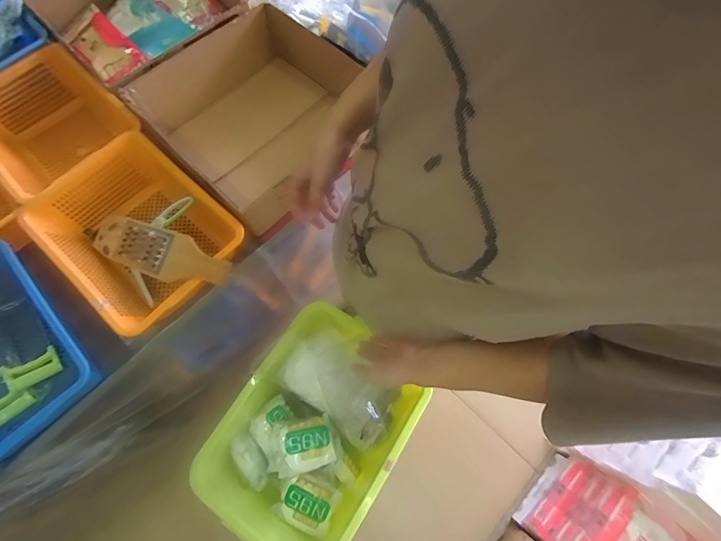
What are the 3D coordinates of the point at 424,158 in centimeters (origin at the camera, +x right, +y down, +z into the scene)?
(5.2, -9.0, 29.2)

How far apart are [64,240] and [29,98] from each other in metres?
0.406

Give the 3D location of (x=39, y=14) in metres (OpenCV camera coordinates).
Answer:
(-0.770, -0.613, 0.868)

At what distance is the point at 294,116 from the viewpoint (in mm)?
916

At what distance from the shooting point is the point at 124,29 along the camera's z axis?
94.1 centimetres

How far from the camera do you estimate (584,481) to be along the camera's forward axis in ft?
3.635

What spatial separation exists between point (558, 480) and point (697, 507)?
14.48 inches

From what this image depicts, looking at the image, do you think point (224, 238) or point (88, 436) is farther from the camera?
point (88, 436)

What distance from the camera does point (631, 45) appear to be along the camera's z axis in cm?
15.5

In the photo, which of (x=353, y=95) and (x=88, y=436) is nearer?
(x=353, y=95)

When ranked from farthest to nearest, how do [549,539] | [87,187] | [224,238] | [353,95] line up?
[549,539] > [87,187] > [224,238] > [353,95]

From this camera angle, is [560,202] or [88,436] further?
[88,436]

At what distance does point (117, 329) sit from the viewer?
2.031 feet

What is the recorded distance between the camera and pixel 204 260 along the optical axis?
25.27 inches

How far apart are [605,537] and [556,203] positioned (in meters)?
1.163

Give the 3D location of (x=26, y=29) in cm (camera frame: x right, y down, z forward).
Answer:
(-78.8, -56.8, 85.3)

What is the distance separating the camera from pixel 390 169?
0.343 metres

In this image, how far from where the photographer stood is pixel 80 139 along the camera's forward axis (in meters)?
0.957

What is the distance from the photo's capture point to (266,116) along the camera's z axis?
2.936 ft

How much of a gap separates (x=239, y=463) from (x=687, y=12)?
3.281 feet

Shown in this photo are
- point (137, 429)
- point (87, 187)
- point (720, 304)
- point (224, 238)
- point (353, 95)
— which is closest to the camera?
point (720, 304)

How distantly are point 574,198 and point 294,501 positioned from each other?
3.004 feet

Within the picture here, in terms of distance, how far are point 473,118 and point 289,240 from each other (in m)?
0.688
